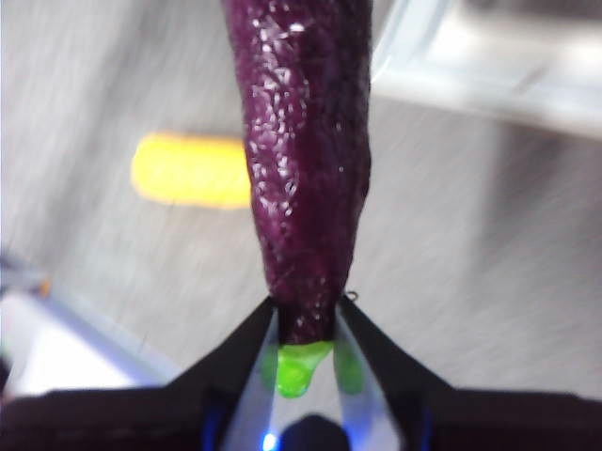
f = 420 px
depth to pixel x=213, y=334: 31.7 cm
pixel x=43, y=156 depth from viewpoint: 44.0 cm
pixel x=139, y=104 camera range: 38.4 cm
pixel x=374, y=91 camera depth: 28.1 cm
